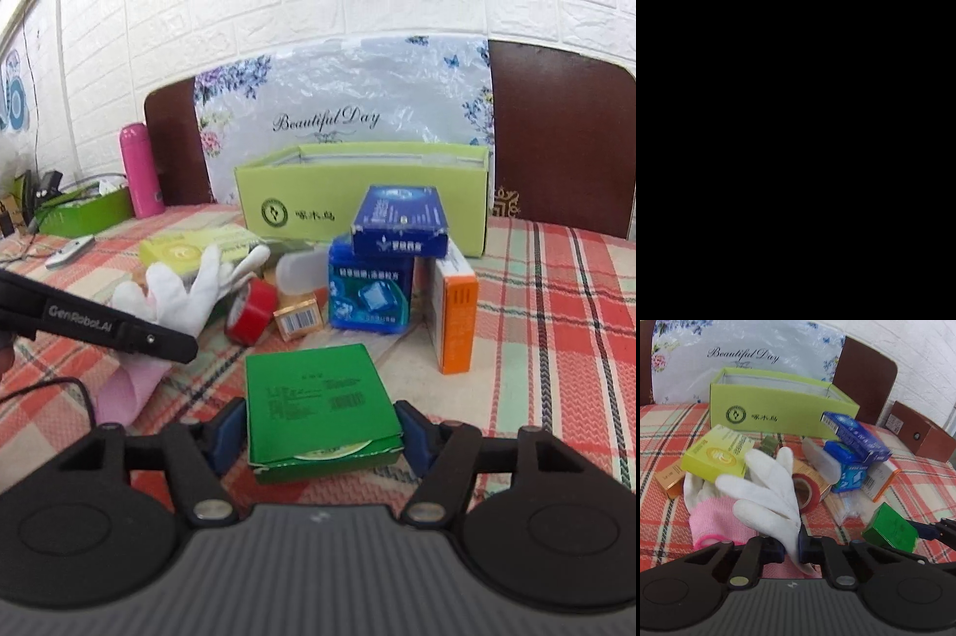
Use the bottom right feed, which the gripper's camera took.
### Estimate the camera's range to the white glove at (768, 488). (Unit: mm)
around 153 millimetres

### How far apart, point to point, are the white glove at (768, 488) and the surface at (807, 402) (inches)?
around 8 inches

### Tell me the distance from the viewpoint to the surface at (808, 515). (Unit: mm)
around 216 millimetres

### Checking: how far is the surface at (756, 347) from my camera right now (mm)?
around 334 millimetres

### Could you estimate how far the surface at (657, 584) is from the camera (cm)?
around 4 centimetres

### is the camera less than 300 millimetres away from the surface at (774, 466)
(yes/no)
yes

